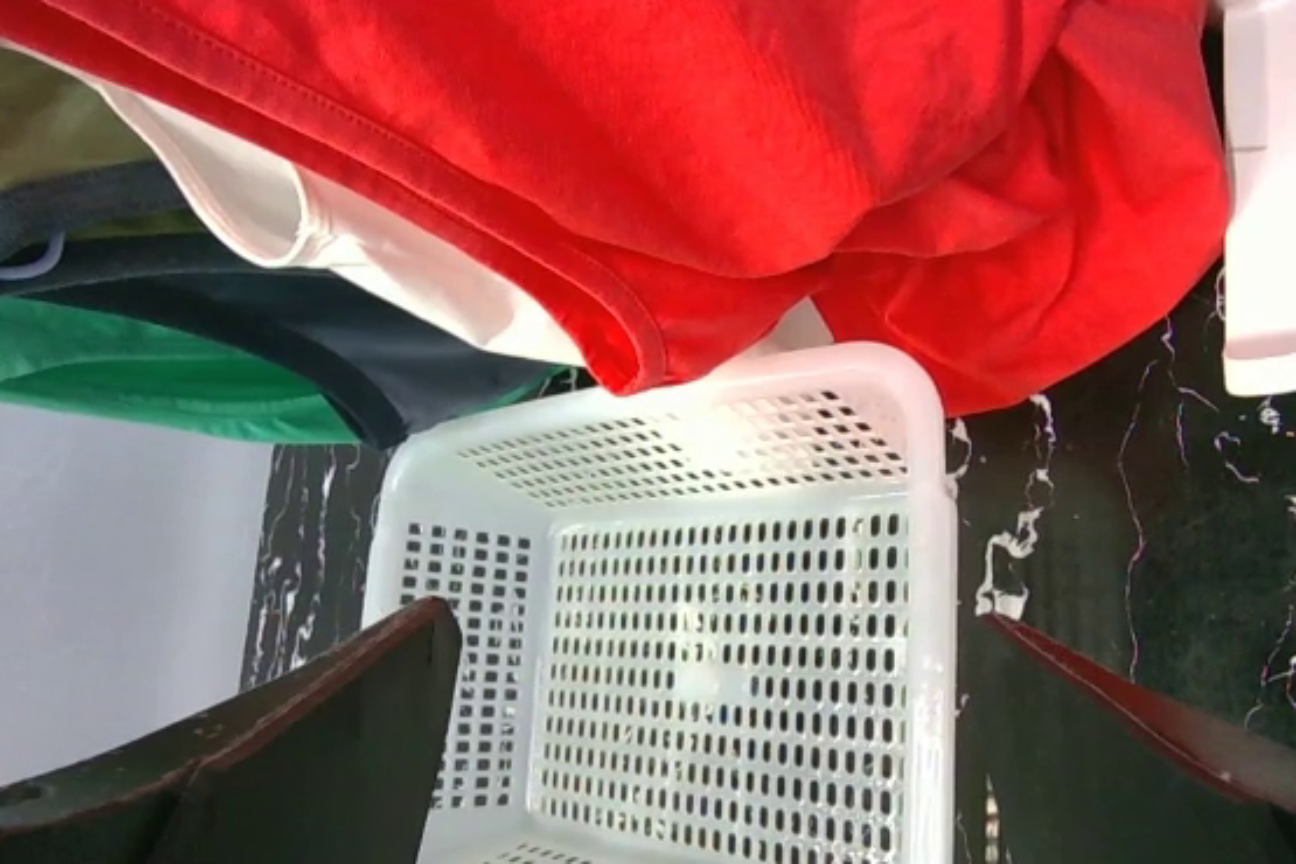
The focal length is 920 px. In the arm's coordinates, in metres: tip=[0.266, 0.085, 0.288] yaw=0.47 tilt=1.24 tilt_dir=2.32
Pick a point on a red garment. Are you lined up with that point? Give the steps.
Red garment: pixel (949, 136)
Spot straight below the gripper: (1144, 700)
Error right in the picture ≈ 0.000 m
Error up in the picture ≈ 0.169 m
Picture right, in the arm's axes = (cos(yaw), sin(yaw)) = (cos(0.47), sin(0.47)) = (0.892, 0.453)
Picture up, in the arm's axes = (-sin(yaw), cos(yaw)) = (-0.453, 0.892)
Move = error right × picture right + error up × picture up = 0.000 × (0.892, 0.453) + 0.169 × (-0.453, 0.892) = (-0.077, 0.151) m
New position = tip + move = (0.266, 0.085) + (-0.077, 0.151) = (0.189, 0.236) m
Distance to move = √((-0.077)² + 0.151²) = 0.169 m
Lined up (within 0.02 m)? 0.169 ≥ 0.02, so no
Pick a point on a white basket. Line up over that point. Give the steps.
White basket: pixel (690, 837)
Spot straight below the gripper: (1144, 700)
Error right in the picture ≈ -0.232 m
Error up in the picture ≈ -0.059 m
Picture right, in the arm's axes = (cos(yaw), sin(yaw)) = (cos(0.47), sin(0.47)) = (0.892, 0.453)
Picture up, in the arm's axes = (-sin(yaw), cos(yaw)) = (-0.453, 0.892)
Move = error right × picture right + error up × picture up = -0.232 × (0.892, 0.453) + (-0.059) × (-0.453, 0.892) = (-0.180, -0.158) m
New position = tip + move = (0.266, 0.085) + (-0.180, -0.158) = (0.086, -0.073) m
Distance to move = √((-0.180)² + (-0.158)²) = 0.240 m
Lined up already (within 0.02 m)? 0.240 ≥ 0.02, so no
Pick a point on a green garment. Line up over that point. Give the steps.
Green garment: pixel (61, 358)
Spot straight below the gripper: (1144, 700)
Error right in the picture ≈ -0.334 m
Error up in the picture ≈ 0.142 m
Picture right, in the arm's axes = (cos(yaw), sin(yaw)) = (cos(0.47), sin(0.47)) = (0.892, 0.453)
Picture up, in the arm's axes = (-sin(yaw), cos(yaw)) = (-0.453, 0.892)
Move = error right × picture right + error up × picture up = -0.334 × (0.892, 0.453) + 0.142 × (-0.453, 0.892) = (-0.362, -0.025) m
New position = tip + move = (0.266, 0.085) + (-0.362, -0.025) = (-0.096, 0.060) m
Distance to move = √((-0.362)² + (-0.025)²) = 0.363 m
Lined up already (within 0.02 m)? 0.363 ≥ 0.02, so no
